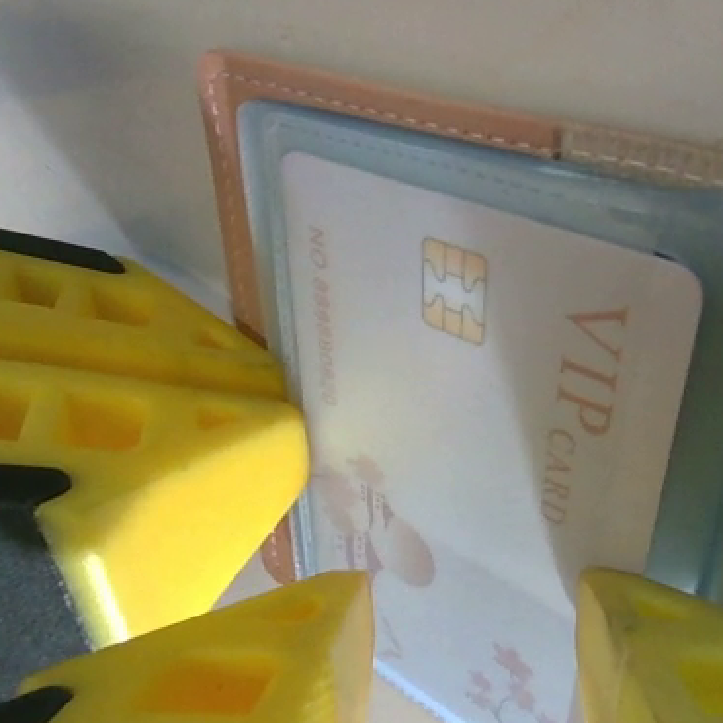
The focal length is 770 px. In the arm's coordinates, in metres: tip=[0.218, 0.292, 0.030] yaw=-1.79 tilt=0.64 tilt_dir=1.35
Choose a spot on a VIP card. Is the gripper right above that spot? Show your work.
VIP card: pixel (491, 393)
Where the gripper would land: (521, 564)
Offset right in the image ≈ -0.005 m
Offset up in the image ≈ 0.024 m
Image right, in the arm's axes = (cos(yaw), sin(yaw)) = (cos(-1.79), sin(-1.79)) = (-0.217, -0.976)
Image up, in the arm's axes = (-sin(yaw), cos(yaw)) = (0.976, -0.217)
Move = offset right × image right + offset up × image up = -0.005 × (-0.217, -0.976) + 0.024 × (0.976, -0.217) = (0.025, 0.000) m
Goal = tip + move = (0.218, 0.292) + (0.025, 0.000) = (0.243, 0.292) m
Length of the move = √(0.025² + 0.000²) = 0.025 m
Lined up (within 0.02 m)? 0.025 ≥ 0.02, so no
